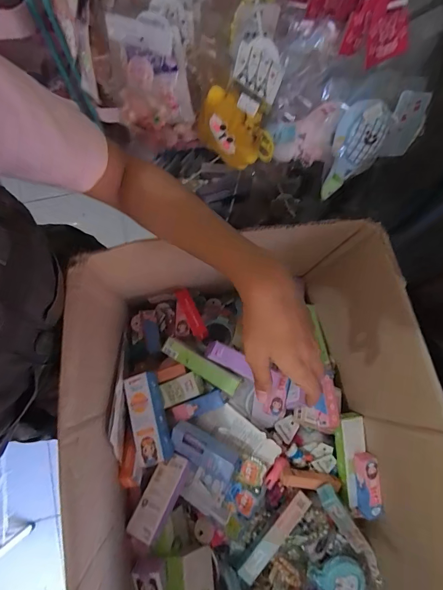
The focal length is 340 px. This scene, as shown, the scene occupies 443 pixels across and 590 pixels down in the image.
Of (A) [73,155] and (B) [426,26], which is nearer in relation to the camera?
(A) [73,155]

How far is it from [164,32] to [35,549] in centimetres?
138.4

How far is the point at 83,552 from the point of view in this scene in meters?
0.32

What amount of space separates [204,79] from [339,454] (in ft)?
1.73

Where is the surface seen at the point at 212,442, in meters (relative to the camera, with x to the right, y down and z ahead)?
(-0.013, 0.210, 0.478)

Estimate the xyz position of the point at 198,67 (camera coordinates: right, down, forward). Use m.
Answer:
(-0.024, -0.234, 0.344)

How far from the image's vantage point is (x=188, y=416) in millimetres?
500

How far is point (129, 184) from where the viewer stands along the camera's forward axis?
302 millimetres

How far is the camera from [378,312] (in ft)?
1.39

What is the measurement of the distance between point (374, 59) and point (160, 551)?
614 mm

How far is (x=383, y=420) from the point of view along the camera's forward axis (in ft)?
1.49

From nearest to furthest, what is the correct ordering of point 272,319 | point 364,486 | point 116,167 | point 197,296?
1. point 272,319
2. point 116,167
3. point 364,486
4. point 197,296

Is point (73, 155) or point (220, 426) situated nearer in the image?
point (73, 155)

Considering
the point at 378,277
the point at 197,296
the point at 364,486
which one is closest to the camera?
the point at 378,277

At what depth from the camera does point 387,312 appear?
0.41 meters

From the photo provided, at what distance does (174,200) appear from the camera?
28.8cm

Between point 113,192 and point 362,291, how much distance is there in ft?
1.06

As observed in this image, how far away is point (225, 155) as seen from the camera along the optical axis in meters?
0.37

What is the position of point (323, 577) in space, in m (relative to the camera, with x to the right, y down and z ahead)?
(0.152, 0.421, 0.500)

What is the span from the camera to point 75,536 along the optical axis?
1.007ft

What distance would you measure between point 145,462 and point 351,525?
0.31 meters

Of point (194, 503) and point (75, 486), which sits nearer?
point (75, 486)

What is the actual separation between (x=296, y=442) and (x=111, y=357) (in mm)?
311
